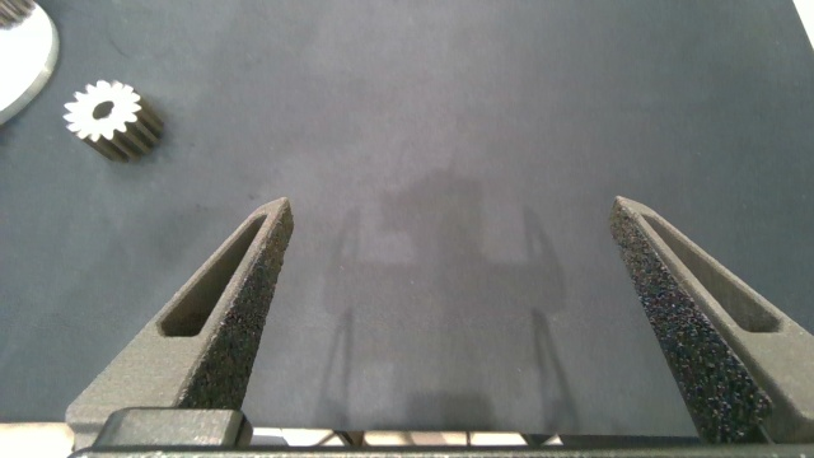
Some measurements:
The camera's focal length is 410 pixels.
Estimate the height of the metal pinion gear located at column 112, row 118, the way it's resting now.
Its top is 2.6 cm up.
